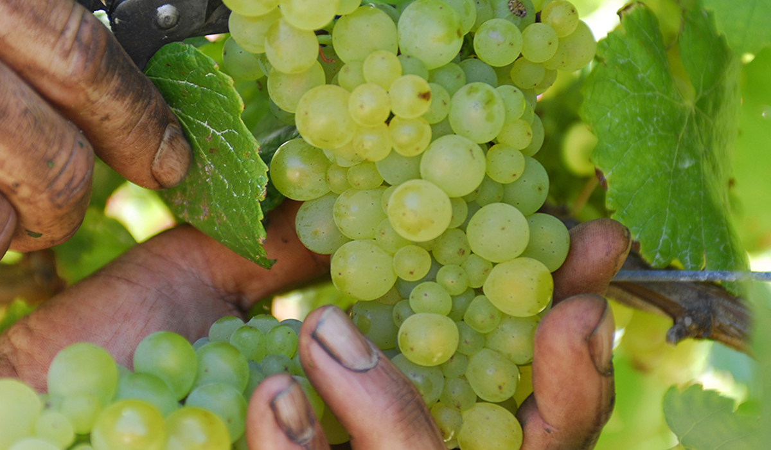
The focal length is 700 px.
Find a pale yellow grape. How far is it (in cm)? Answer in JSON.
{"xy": [520, 287], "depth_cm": 15.1}
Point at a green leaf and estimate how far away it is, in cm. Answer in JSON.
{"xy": [214, 152], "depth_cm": 17.4}
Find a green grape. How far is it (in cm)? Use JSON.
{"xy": [83, 372], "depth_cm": 13.5}
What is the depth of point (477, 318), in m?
0.158
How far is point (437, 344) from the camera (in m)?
0.146
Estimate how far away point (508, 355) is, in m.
0.159
